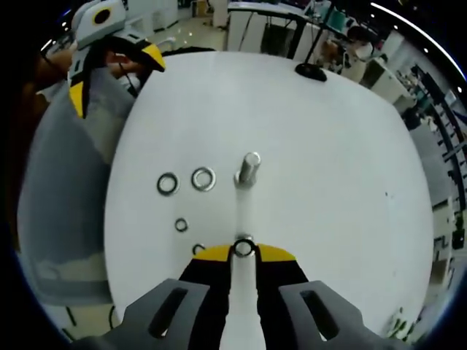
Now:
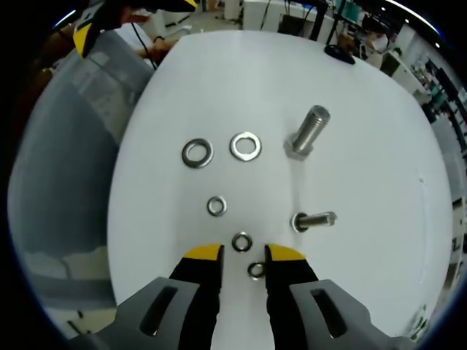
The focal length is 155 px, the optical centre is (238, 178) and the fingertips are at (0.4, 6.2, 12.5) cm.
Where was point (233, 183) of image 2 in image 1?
[194, 208]
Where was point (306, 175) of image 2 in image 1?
[252, 201]
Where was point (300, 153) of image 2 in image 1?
[246, 184]
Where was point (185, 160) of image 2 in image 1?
[159, 189]
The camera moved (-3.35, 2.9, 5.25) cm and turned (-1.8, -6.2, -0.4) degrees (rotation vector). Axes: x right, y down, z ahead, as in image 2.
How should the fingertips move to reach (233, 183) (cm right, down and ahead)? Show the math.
Match in image 1: (194, 208)
Lens distortion: too large to triangulate
Depth by eye ≈ 15.4 cm
Right of the camera = (x - centre x) × depth / focal length = (233 - 238) × 15.4 / 155 = -0.5 cm
Down from the camera = (y - centre y) × depth / focal length = (183 - 178) × 15.4 / 155 = 0.5 cm
From the fingertips = (right, down, depth) - fingertips = (-0.5, 0.5, 15.4) - (0.4, 6.2, 12.5) = (-0.9, -5.7, 2.9) cm
Between the fingers? no
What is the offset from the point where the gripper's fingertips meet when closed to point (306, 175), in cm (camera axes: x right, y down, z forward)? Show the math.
Match in image 1: (252, 201)
Lens distortion: too large to triangulate
Depth by eye ≈ 15.7 cm
Right of the camera ≈ 7.3 cm
Down from the camera ≈ -0.3 cm
From the fingertips = (right, down, depth) - fingertips = (7.3, -0.3, 15.7) - (0.4, 6.2, 12.5) = (6.9, -6.5, 3.2) cm
Between the fingers? no
